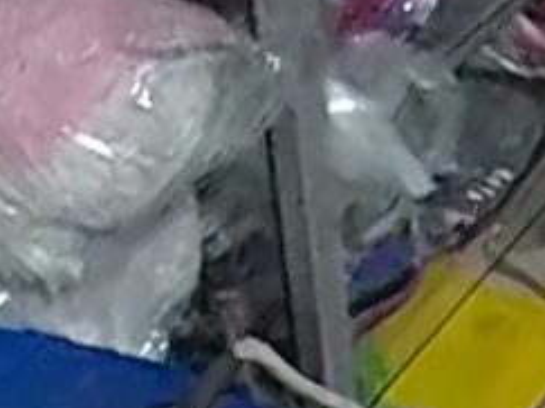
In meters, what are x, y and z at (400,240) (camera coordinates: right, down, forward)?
(0.112, 0.032, 1.177)

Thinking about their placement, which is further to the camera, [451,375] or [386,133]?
[451,375]

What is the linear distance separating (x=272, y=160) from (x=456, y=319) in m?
0.695

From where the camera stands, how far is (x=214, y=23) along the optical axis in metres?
0.769

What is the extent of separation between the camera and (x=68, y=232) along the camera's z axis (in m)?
0.773

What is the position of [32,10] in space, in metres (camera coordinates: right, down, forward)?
(-0.142, -0.115, 0.780)

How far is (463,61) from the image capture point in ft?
4.990

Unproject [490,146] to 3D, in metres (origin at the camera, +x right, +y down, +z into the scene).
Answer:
(0.231, -0.061, 1.428)

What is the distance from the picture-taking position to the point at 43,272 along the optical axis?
790mm

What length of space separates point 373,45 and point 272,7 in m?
0.106

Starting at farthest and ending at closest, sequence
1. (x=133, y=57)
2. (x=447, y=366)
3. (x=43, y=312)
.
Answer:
(x=447, y=366)
(x=43, y=312)
(x=133, y=57)

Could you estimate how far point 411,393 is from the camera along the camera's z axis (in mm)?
1553

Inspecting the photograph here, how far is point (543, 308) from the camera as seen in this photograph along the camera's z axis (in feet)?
4.911

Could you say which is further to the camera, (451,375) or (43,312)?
(451,375)

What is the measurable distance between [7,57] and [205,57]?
114 mm

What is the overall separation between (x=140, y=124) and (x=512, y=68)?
83.8 cm

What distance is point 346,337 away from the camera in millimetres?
929

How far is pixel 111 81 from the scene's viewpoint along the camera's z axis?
744 mm

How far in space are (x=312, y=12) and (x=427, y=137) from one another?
228 millimetres

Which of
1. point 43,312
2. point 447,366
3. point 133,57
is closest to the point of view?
point 133,57

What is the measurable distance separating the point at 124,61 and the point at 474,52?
826mm

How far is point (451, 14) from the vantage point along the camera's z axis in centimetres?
128.9
